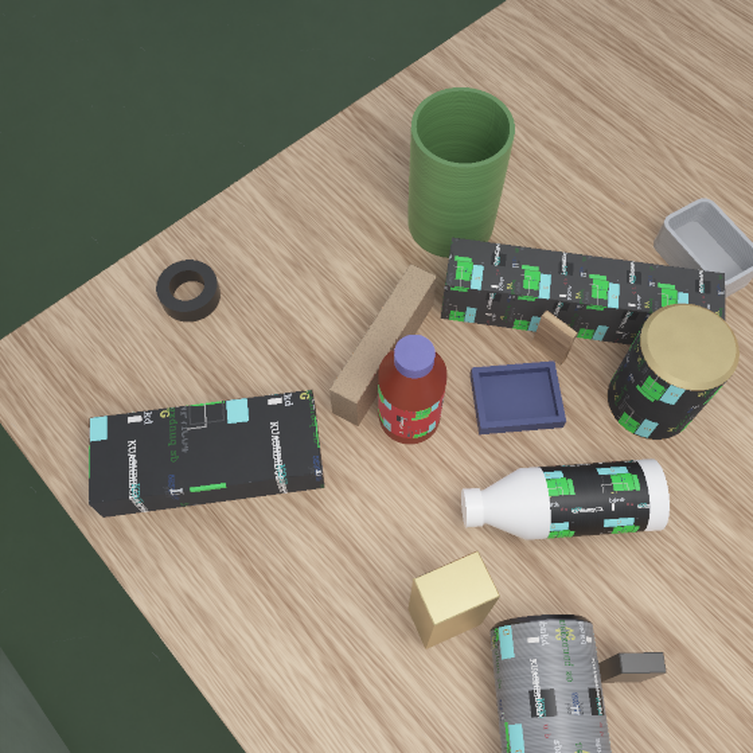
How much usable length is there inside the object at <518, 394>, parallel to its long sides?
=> 6.2 centimetres
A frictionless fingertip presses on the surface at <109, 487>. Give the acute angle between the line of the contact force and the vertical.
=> 0°
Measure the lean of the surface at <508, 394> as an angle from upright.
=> 90°
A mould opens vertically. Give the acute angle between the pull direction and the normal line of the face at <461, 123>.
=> 90°
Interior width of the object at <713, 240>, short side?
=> 4.9 centimetres
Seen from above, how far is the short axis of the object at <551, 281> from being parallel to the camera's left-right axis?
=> 80°
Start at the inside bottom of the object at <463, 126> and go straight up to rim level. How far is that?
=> 12.7 centimetres
